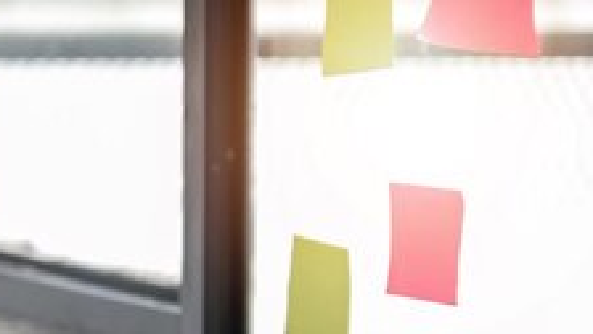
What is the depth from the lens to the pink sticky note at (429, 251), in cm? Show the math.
Edges: (427, 186), (420, 300)
Actual span parallel to the image plane ≈ 7.6 cm
Span in pixels = √((427 - 420)² + (300 - 186)²) = 114 px
Focal length ≈ 4350 px
Depth = focal length × actual span / span in pixels = 4350 × 7.6 / 114 = 290.0 cm
